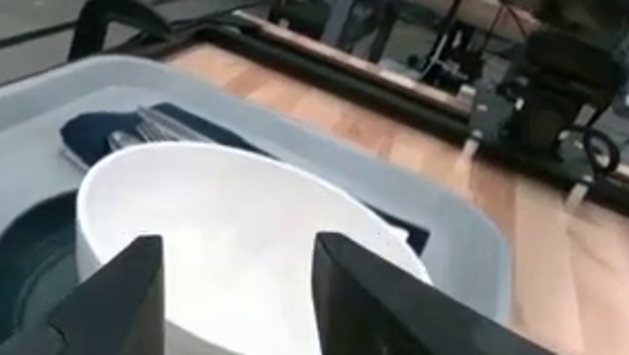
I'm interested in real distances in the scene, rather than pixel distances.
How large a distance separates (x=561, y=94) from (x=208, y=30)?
14.55 inches

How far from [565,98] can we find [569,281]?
222mm

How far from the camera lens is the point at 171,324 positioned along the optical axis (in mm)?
212

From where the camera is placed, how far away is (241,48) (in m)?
0.766

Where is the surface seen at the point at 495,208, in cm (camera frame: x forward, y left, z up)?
(62.1, -15.1, -2.6)

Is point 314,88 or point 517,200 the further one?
point 314,88

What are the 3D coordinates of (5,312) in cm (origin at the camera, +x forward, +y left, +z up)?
(25.8, 12.5, -5.6)

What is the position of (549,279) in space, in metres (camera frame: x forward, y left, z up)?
(0.539, -0.168, -0.074)

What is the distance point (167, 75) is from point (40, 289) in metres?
0.316

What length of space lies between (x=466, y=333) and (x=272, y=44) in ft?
2.470

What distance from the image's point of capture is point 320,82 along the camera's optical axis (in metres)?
0.757

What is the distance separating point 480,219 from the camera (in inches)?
21.04

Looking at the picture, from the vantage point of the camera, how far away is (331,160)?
56.0 cm

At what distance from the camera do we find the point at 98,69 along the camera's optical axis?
0.535m

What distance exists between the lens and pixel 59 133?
44.8 centimetres

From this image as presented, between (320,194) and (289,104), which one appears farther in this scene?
(289,104)

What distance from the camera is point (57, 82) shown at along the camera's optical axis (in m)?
0.485

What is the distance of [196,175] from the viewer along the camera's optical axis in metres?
0.327

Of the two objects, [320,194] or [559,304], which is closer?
[320,194]

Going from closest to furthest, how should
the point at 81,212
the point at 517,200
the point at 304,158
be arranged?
the point at 81,212 → the point at 304,158 → the point at 517,200

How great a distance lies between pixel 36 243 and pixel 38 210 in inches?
0.69

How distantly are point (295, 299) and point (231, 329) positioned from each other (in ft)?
0.113

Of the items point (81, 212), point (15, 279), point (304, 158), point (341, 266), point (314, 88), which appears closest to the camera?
point (341, 266)
